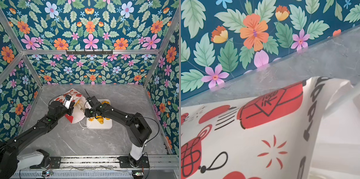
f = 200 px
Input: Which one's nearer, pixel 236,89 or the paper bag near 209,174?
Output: the paper bag near 209,174
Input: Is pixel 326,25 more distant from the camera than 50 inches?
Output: no
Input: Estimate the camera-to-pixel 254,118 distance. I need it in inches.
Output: 6.4 inches
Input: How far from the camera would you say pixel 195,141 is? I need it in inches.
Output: 7.4 inches
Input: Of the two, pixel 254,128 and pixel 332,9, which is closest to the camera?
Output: pixel 254,128
